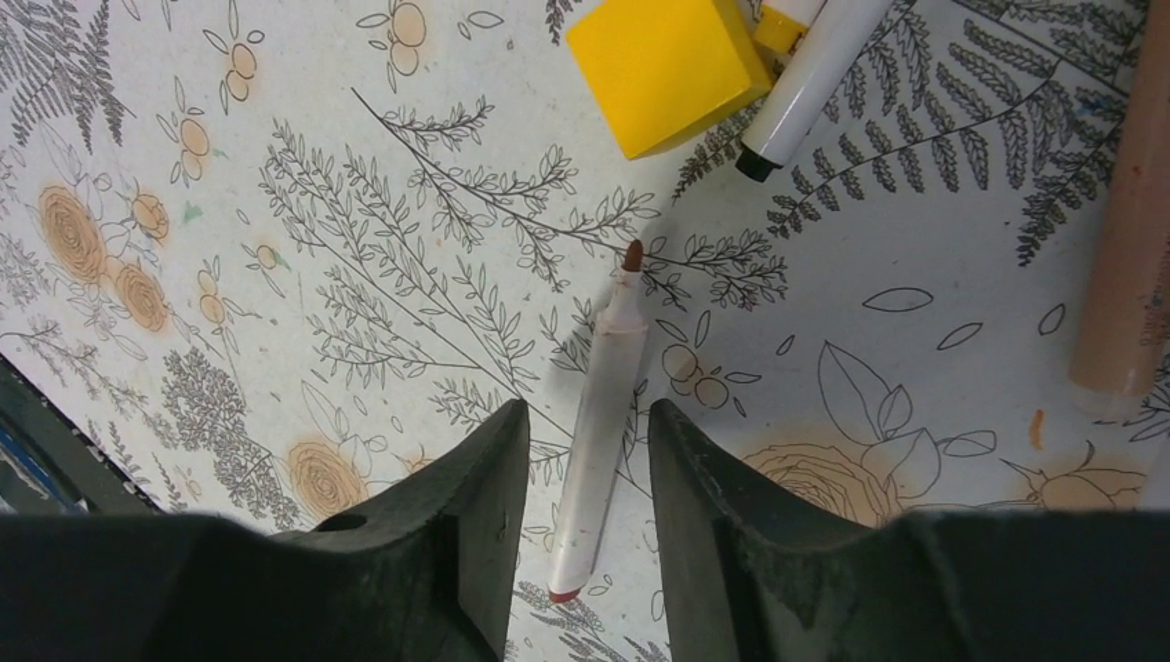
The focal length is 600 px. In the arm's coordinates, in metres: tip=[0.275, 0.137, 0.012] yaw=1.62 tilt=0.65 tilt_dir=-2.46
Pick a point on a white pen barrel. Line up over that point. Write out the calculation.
White pen barrel: pixel (616, 352)
Spot straight below the gripper: (594, 404)
Gap right in the picture ≈ 0.007 m
Gap up in the picture ≈ 0.016 m
Picture right, in the arm's axes = (cos(yaw), sin(yaw)) = (cos(1.62), sin(1.62)) = (-0.049, 0.999)
Picture up, in the arm's axes = (-sin(yaw), cos(yaw)) = (-0.999, -0.049)
Move = gap right × picture right + gap up × picture up = 0.007 × (-0.049, 0.999) + 0.016 × (-0.999, -0.049) = (-0.016, 0.006) m
Target = tip + move = (0.275, 0.137) + (-0.016, 0.006) = (0.259, 0.143) m
Distance to move = √((-0.016)² + 0.006²) = 0.017 m
Lined up before the move (within 0.02 m)? 0.017 < 0.02, so yes
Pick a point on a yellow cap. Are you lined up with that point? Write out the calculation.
Yellow cap: pixel (777, 31)
Spot straight below the gripper: (594, 404)
Gap right in the picture ≈ 0.038 m
Gap up in the picture ≈ 0.083 m
Picture right, in the arm's axes = (cos(yaw), sin(yaw)) = (cos(1.62), sin(1.62)) = (-0.049, 0.999)
Picture up, in the arm's axes = (-sin(yaw), cos(yaw)) = (-0.999, -0.049)
Move = gap right × picture right + gap up × picture up = 0.038 × (-0.049, 0.999) + 0.083 × (-0.999, -0.049) = (-0.085, 0.034) m
Target = tip + move = (0.275, 0.137) + (-0.085, 0.034) = (0.190, 0.171) m
Distance to move = √((-0.085)² + 0.034²) = 0.092 m
Lined up (within 0.02 m)? 0.092 ≥ 0.02, so no
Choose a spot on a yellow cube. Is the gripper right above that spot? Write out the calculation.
Yellow cube: pixel (664, 51)
Spot straight below the gripper: (594, 404)
Gap right in the picture ≈ 0.023 m
Gap up in the picture ≈ 0.079 m
Picture right, in the arm's axes = (cos(yaw), sin(yaw)) = (cos(1.62), sin(1.62)) = (-0.049, 0.999)
Picture up, in the arm's axes = (-sin(yaw), cos(yaw)) = (-0.999, -0.049)
Move = gap right × picture right + gap up × picture up = 0.023 × (-0.049, 0.999) + 0.079 × (-0.999, -0.049) = (-0.080, 0.019) m
Target = tip + move = (0.275, 0.137) + (-0.080, 0.019) = (0.195, 0.156) m
Distance to move = √((-0.080)² + 0.019²) = 0.082 m
Lined up (within 0.02 m)? 0.082 ≥ 0.02, so no
